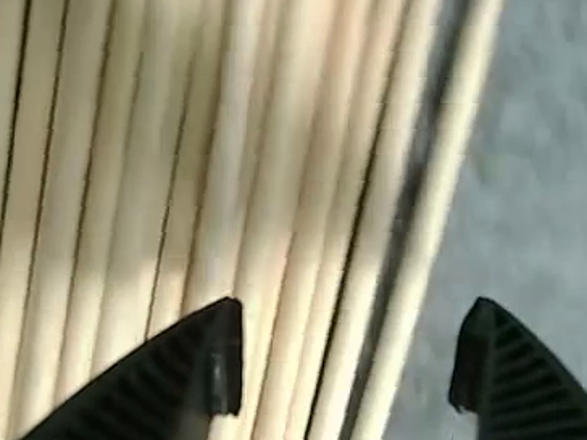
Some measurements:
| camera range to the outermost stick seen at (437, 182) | 14.4 centimeters |
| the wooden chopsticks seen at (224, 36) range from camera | 13.5 centimeters |
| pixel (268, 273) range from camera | 14.4 centimeters |
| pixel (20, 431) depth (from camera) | 14.4 centimeters |
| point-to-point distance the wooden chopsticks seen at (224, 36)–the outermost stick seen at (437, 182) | 5.0 centimeters |
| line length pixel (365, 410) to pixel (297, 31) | 7.7 centimeters |
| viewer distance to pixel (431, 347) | 15.2 centimeters |
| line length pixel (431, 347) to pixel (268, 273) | 3.8 centimeters |
